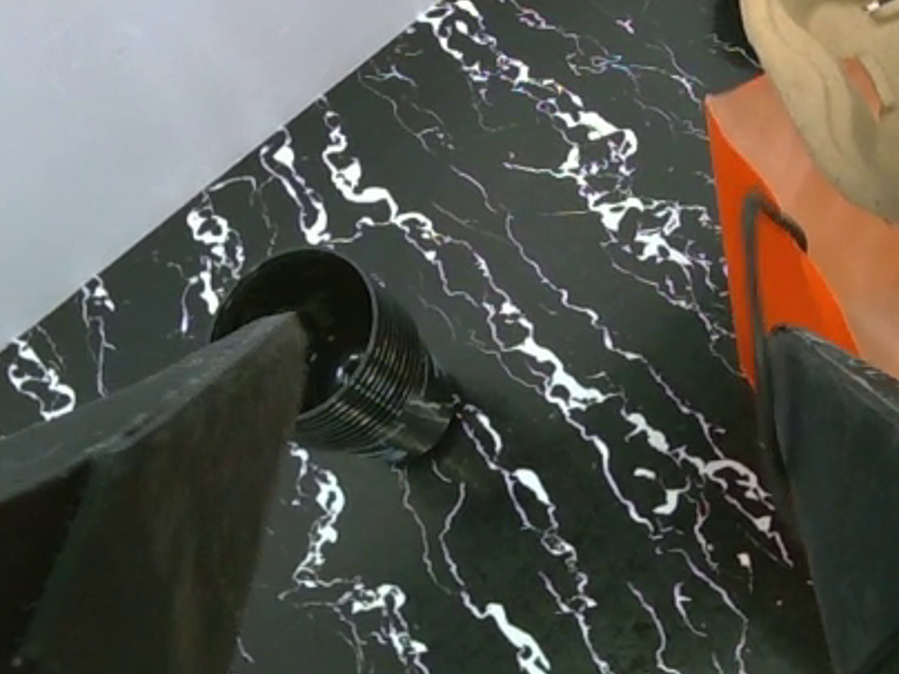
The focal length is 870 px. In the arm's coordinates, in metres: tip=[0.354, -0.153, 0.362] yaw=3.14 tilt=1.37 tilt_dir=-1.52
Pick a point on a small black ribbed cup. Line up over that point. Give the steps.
Small black ribbed cup: pixel (379, 401)
Spot straight below the gripper: (709, 586)
Error right in the picture ≈ -0.140 m
Error up in the picture ≈ 0.073 m
Picture right, in the arm's axes = (cos(yaw), sin(yaw)) = (cos(3.14), sin(3.14)) = (-1.000, 0.002)
Picture up, in the arm's axes = (-sin(yaw), cos(yaw)) = (-0.002, -1.000)
Move = error right × picture right + error up × picture up = -0.140 × (-1.000, 0.002) + 0.073 × (-0.002, -1.000) = (0.140, -0.073) m
Target = tip + move = (0.354, -0.153) + (0.140, -0.073) = (0.494, -0.226) m
Distance to move = √(0.140² + (-0.073)²) = 0.158 m
Lined up before the move (within 0.02 m)? 0.158 ≥ 0.02, so no
